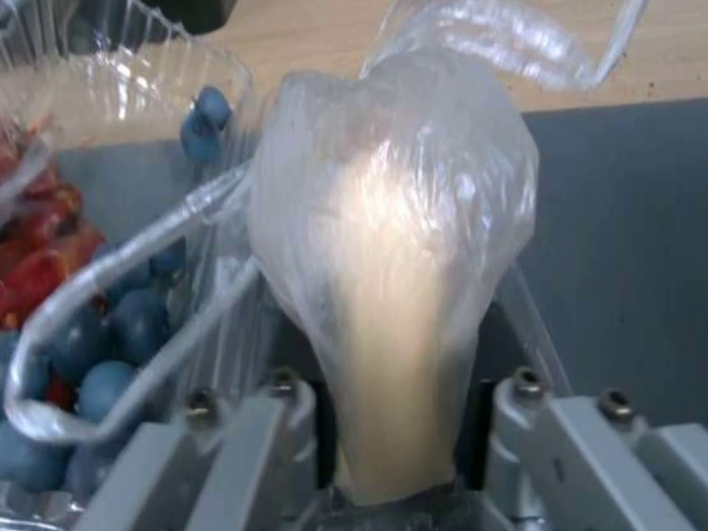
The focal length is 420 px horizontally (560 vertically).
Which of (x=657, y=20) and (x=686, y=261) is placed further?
(x=657, y=20)

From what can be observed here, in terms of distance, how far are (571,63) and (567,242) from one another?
0.140 meters

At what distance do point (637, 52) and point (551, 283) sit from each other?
7.52 inches

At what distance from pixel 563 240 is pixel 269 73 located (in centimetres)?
22.5

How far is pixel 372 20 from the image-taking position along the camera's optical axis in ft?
1.161

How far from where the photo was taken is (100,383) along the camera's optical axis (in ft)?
0.387

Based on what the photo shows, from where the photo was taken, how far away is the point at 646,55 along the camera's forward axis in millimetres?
270

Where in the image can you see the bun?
[398,228]

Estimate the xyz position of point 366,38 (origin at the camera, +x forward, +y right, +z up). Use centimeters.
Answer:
(33.0, 1.0, 13.4)

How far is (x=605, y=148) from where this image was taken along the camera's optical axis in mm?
210

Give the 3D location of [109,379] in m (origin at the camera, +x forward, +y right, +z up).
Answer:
(0.119, -0.071, -0.025)

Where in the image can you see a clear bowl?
(91, 253)

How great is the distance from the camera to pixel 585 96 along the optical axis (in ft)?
0.810

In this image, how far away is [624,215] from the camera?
18.0 cm

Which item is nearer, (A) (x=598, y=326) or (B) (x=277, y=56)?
(A) (x=598, y=326)

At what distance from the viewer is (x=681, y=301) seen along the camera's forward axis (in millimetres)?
151

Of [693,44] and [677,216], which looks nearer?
[677,216]

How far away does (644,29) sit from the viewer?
11.53 inches

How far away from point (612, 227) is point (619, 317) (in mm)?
41
